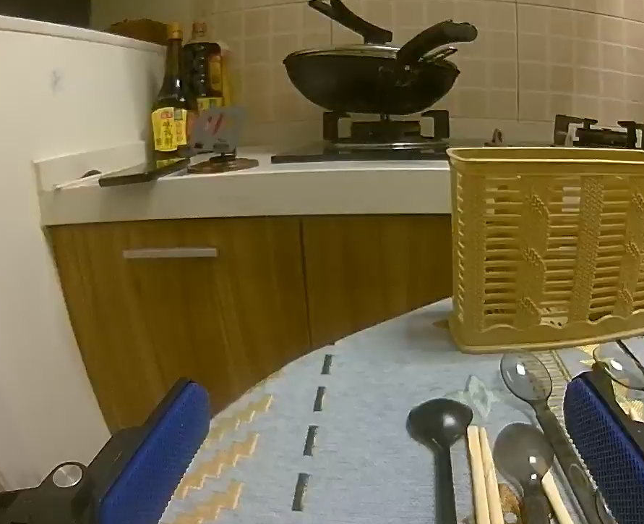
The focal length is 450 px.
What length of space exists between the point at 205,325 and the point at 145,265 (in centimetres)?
11.4

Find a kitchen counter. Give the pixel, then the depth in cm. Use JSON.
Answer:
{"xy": [316, 190], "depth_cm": 48.7}

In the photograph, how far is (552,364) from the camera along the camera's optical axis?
0.929 feet

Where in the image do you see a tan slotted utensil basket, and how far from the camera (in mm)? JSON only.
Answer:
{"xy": [566, 248], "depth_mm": 276}

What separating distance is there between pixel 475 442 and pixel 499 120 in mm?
926

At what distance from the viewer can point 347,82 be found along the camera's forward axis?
0.65 metres

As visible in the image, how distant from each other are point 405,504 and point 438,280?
34.9 cm

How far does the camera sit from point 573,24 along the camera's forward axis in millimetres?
849

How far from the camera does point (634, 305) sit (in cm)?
28.7

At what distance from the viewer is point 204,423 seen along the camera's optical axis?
4.18 inches

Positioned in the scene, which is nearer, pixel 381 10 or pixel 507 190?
pixel 507 190

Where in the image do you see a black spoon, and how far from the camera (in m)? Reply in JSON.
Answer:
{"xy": [443, 488], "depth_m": 0.200}

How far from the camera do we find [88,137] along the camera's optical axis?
2.183 ft

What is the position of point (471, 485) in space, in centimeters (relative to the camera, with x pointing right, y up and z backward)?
(7.3, -11.6, -19.9)

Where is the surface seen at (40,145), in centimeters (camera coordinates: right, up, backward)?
(-42.5, 16.6, -54.9)

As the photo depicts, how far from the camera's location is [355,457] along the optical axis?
0.23m

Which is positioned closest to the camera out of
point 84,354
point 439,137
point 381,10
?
point 84,354

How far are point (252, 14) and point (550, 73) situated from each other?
0.75m

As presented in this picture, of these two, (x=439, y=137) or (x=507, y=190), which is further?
(x=439, y=137)

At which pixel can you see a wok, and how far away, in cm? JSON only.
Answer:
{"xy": [374, 74], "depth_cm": 62.1}

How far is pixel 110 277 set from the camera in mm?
585
